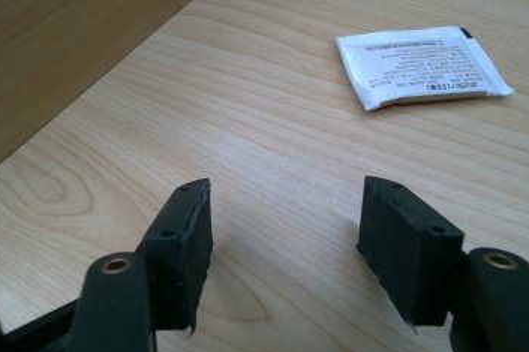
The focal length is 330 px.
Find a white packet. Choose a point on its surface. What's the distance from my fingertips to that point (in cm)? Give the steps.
Where the fingertips would meet: pixel (286, 198), depth ~ 11.2 cm
White packet: pixel (429, 63), depth ~ 13.8 cm
Ahead = object depth - fingertip depth = 13.8 - 11.2 = 2.6 cm
Right of the fingertips ~ 6.3 cm
Down from the fingertips ~ -5.6 cm
Total distance = sqrt(ahead**2 + right**2 + down**2) = sqrt(2.6**2 + 6.3**2 + (-5.6)**2) = 8.8 cm
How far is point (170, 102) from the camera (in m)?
0.147
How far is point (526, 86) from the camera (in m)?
0.137
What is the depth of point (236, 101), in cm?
14.5
